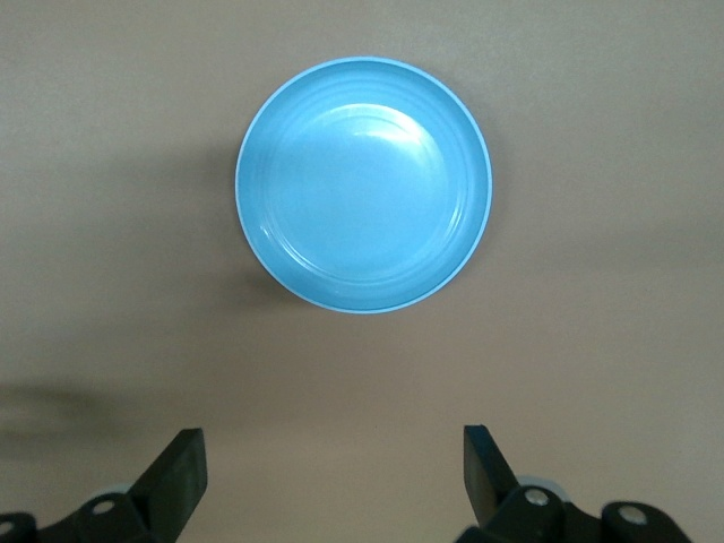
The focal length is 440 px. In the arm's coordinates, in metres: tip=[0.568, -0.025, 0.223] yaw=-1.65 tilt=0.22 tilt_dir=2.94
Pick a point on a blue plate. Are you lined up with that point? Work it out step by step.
Blue plate: at (365, 186)
Where the gripper would land: (355, 257)
Offset right in the picture: about 0.008 m
Offset up in the picture: about 0.060 m
Picture right, in the arm's axes = (cos(yaw), sin(yaw)) = (cos(-1.65), sin(-1.65)) = (-0.079, -0.997)
Picture up, in the arm's axes = (-sin(yaw), cos(yaw)) = (0.997, -0.079)
Move = offset right * picture right + offset up * picture up = 0.008 * (-0.079, -0.997) + 0.060 * (0.997, -0.079) = (0.059, -0.013) m
Goal = tip + move = (0.568, -0.025) + (0.059, -0.013) = (0.627, -0.038) m
Distance to move = sqrt(0.059^2 + (-0.013)^2) = 0.060 m
Lined up (within 0.02 m)? 0.060 >= 0.02, so no
